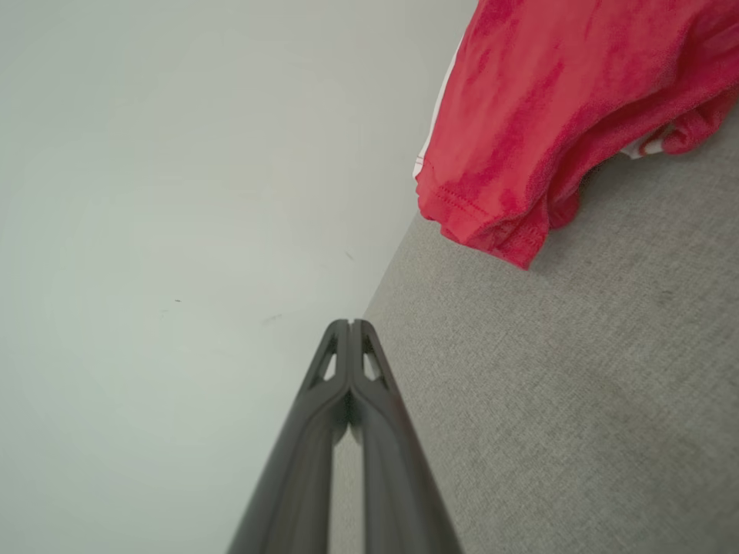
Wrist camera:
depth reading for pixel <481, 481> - 213 mm
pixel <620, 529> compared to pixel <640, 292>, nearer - pixel <620, 529>
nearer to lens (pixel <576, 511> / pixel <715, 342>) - pixel <715, 342>
